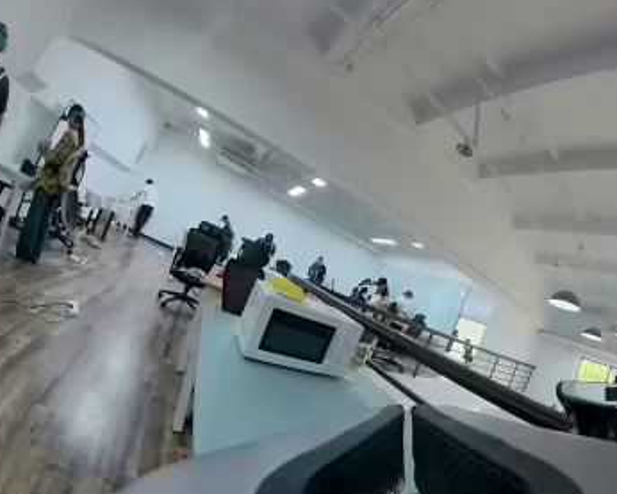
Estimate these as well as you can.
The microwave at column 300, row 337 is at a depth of one hundred two centimetres.
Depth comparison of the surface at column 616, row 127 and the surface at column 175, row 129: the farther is the surface at column 175, row 129.
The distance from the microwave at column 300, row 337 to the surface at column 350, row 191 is two hundred fifty centimetres.
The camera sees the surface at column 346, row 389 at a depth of one hundred centimetres.
